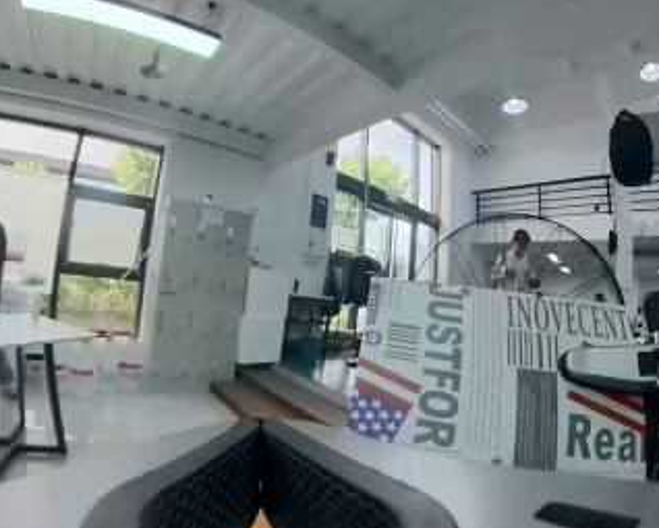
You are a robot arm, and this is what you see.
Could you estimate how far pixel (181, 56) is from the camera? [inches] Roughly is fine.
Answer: 85 inches.
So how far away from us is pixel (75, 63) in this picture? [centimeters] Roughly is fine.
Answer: 196 centimeters.
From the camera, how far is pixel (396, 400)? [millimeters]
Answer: 230 millimeters.
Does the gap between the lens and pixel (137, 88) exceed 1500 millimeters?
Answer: Yes.
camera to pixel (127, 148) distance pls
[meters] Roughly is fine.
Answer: 2.98 meters.
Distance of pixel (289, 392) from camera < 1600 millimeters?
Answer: No.
